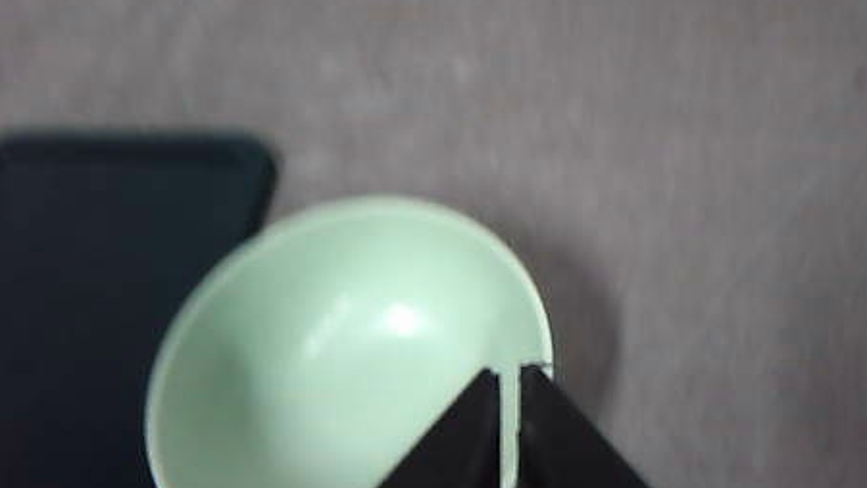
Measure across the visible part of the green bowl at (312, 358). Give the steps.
Real span ≈ 13.9 cm
Opposite edges: (146, 443), (543, 307)
Span in pixels = √((543 - 146)² + (443 - 307)²) = 420 px
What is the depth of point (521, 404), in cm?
11.5
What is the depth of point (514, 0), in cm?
45.8
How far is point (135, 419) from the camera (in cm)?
34.6
